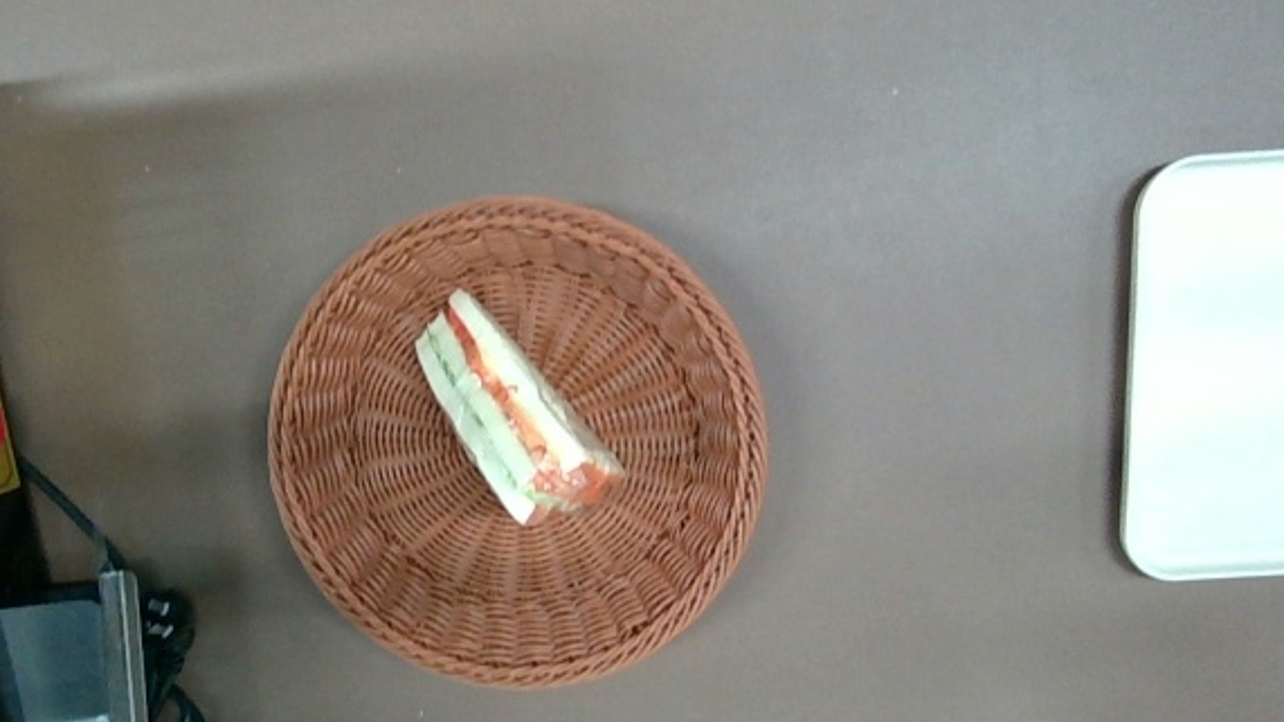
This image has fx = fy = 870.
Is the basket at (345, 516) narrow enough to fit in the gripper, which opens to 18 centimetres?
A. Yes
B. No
B. No
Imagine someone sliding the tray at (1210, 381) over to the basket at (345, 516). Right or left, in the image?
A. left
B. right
A. left
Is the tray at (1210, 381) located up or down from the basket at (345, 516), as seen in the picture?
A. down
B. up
B. up
